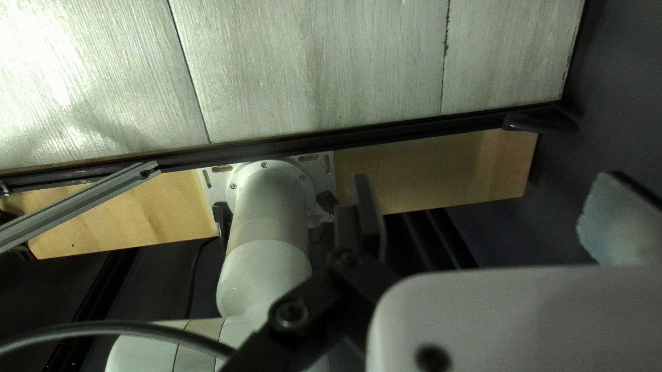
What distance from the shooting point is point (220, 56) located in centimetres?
42.9

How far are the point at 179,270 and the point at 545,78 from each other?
84.7 centimetres

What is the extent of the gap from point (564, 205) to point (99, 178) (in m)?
0.634

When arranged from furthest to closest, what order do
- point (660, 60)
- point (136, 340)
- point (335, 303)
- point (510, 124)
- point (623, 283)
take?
1. point (510, 124)
2. point (660, 60)
3. point (136, 340)
4. point (335, 303)
5. point (623, 283)

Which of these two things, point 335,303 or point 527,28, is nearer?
point 335,303

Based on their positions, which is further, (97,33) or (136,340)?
(97,33)

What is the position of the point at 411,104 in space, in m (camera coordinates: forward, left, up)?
(0.482, -0.109, 0.103)

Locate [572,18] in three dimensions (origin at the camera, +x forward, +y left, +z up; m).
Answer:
(0.438, -0.289, 0.196)

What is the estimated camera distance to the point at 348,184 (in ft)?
1.766

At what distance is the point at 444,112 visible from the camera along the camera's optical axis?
1.611 feet

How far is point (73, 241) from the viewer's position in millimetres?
562

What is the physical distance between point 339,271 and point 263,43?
379 millimetres

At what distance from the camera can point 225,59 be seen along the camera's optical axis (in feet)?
1.415

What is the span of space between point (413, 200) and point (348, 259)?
47.4 centimetres

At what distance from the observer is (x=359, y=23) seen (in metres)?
0.422

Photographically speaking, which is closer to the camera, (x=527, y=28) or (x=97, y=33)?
(x=97, y=33)

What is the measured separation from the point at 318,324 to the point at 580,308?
60mm

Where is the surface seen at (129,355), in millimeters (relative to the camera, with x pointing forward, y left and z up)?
(288, 154, -133)

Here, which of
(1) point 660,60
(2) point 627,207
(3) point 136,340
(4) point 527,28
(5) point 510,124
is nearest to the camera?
(2) point 627,207

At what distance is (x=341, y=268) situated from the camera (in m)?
0.105

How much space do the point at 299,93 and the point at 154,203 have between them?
0.266 m

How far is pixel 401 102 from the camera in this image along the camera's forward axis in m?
0.479

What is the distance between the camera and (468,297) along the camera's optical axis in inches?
3.05
